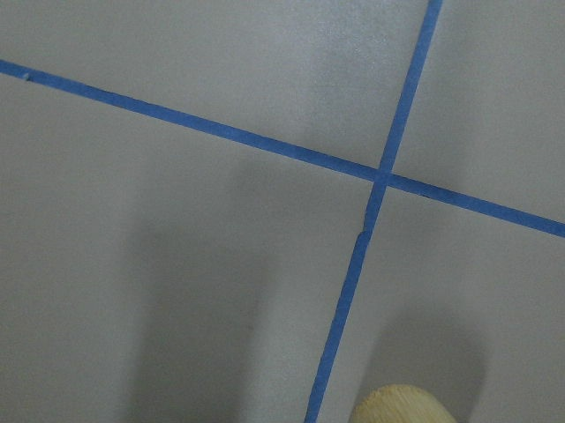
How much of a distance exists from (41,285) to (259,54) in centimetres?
24.5

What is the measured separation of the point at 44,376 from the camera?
313 millimetres

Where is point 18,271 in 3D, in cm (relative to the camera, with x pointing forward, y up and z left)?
(31.5, -4.8, 20.5)

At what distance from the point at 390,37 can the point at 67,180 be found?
271 mm

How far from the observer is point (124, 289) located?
0.312 m

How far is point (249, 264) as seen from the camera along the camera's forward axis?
12.20 inches

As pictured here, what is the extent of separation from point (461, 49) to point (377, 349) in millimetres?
235

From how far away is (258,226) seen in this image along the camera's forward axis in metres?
0.310

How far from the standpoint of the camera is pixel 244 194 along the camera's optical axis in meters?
0.311

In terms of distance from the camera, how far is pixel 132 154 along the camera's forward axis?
0.314 m

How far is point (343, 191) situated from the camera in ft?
1.013

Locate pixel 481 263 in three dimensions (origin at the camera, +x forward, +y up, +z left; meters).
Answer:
(0.305, -0.040, -0.148)

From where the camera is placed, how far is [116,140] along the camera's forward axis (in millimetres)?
314

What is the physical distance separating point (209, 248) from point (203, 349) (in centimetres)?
7.6

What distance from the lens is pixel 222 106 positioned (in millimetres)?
312

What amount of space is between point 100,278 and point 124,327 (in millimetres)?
41

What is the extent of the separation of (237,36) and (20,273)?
248 millimetres

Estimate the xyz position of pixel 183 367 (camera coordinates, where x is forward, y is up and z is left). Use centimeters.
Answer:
(31.0, -12.0, 7.6)
